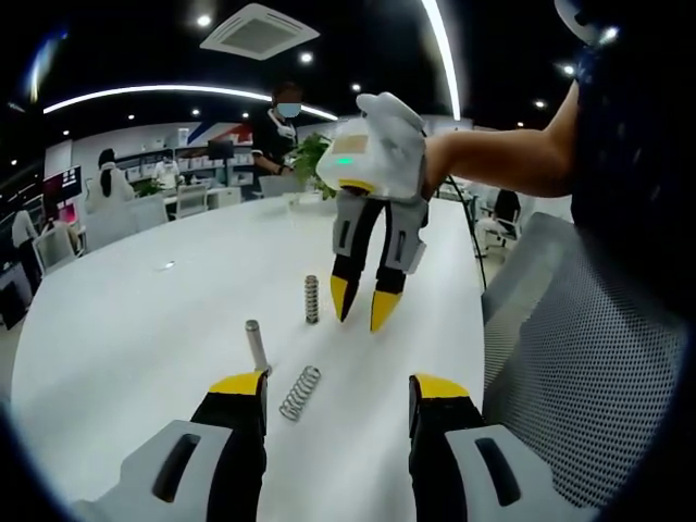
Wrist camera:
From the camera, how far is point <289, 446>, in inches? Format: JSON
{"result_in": 5.0}

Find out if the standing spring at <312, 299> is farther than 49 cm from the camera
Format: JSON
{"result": false}

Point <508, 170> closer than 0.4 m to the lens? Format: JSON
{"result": true}

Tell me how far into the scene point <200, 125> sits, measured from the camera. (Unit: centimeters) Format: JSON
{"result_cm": 329.4}

